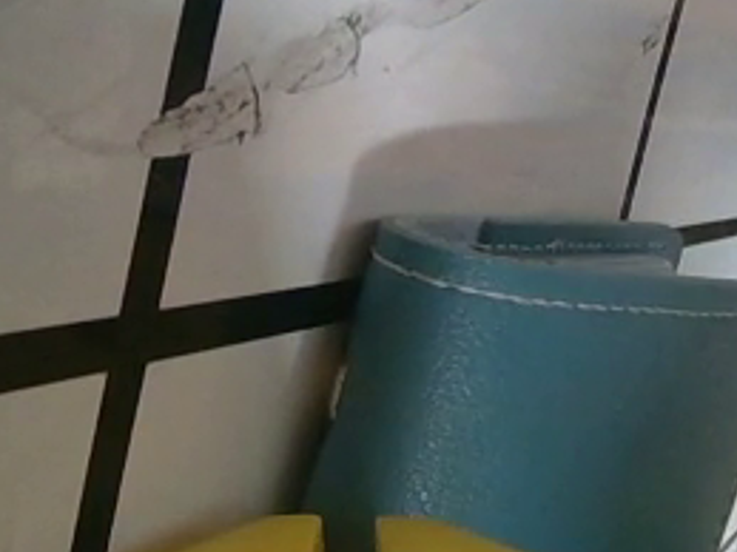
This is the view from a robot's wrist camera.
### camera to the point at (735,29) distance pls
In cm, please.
18.2 cm

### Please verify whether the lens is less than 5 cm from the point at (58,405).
no

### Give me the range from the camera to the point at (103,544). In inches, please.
3.2 in

